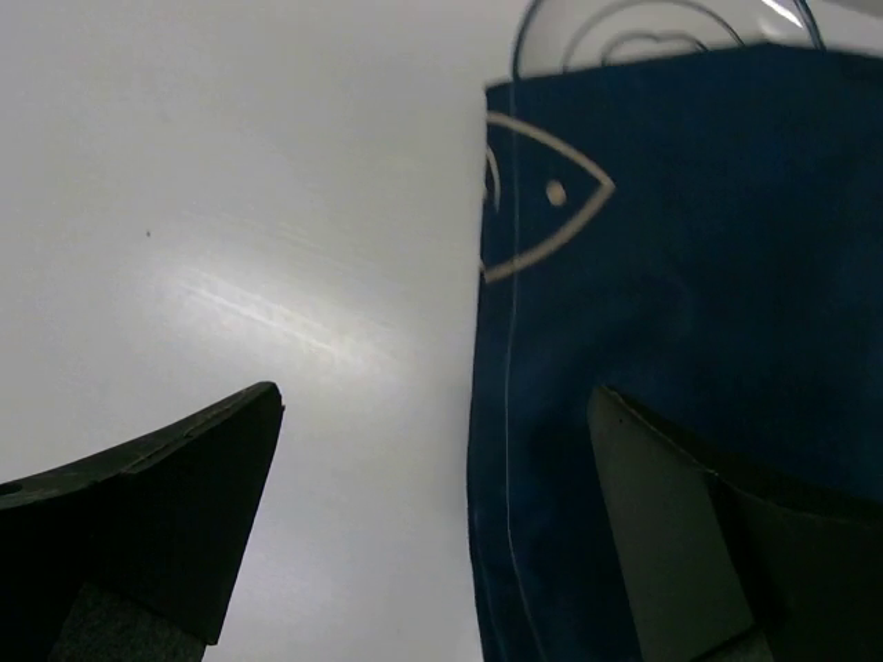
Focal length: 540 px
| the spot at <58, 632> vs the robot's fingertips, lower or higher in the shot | lower |
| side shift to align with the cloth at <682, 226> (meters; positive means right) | 0.129 |
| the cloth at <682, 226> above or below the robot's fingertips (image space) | above |
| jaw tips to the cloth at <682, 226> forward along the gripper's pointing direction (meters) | 0.151 |
